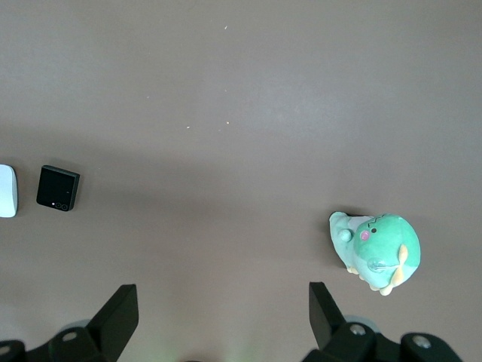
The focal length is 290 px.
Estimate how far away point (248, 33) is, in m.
0.562
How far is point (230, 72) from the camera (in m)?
0.575
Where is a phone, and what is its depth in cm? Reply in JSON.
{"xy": [58, 188], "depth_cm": 59.9}
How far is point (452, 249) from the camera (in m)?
0.639
